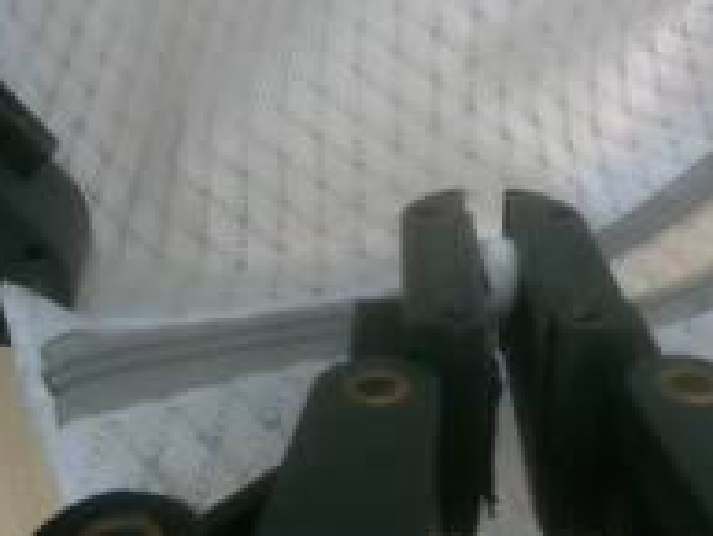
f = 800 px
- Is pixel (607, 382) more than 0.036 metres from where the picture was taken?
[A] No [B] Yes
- B
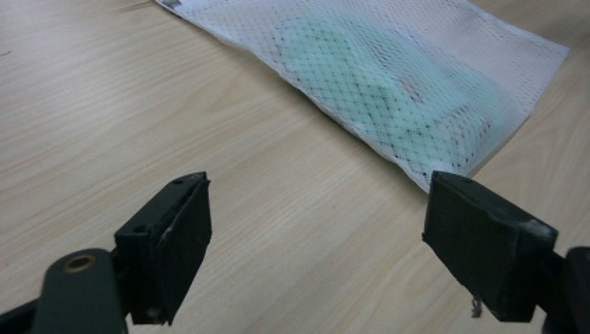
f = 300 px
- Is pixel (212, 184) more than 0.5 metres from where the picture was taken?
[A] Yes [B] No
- B
